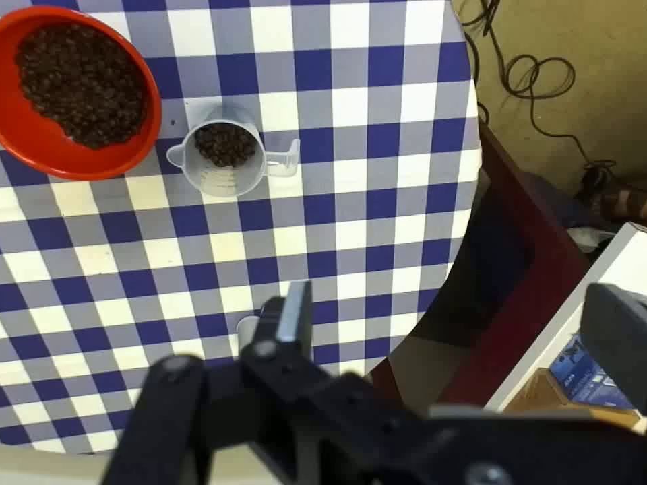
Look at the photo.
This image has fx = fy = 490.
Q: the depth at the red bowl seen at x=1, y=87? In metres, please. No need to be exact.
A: approx. 0.48 m
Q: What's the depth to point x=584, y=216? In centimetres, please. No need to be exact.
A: approx. 134 cm
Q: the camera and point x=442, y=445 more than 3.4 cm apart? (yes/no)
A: yes
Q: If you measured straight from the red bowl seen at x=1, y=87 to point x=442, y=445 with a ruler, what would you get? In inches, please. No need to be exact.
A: approx. 22 in
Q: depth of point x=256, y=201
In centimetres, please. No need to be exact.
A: approx. 61 cm
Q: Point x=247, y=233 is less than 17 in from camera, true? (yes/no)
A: no
